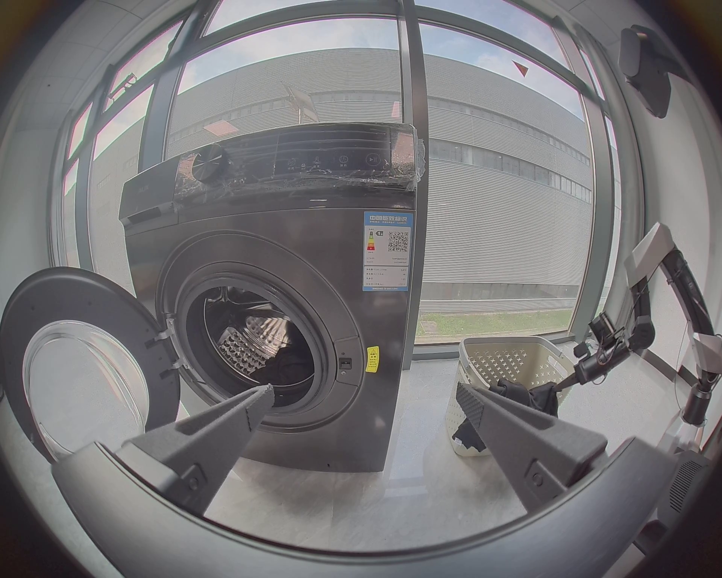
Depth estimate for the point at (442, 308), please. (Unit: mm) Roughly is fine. about 1012 mm
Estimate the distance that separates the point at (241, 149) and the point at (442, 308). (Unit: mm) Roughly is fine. about 1053 mm
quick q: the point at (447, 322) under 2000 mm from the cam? yes
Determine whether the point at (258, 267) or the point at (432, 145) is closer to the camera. the point at (258, 267)
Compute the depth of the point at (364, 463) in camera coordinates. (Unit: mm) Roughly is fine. about 442 mm
